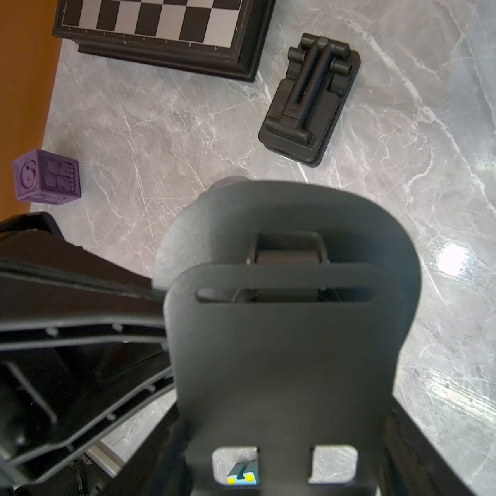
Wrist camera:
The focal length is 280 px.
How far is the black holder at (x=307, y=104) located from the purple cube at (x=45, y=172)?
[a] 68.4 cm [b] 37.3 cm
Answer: b
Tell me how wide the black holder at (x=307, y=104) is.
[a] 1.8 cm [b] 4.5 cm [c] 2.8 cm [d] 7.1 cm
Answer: d
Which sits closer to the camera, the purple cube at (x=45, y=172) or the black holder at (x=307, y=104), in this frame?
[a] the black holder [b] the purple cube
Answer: a
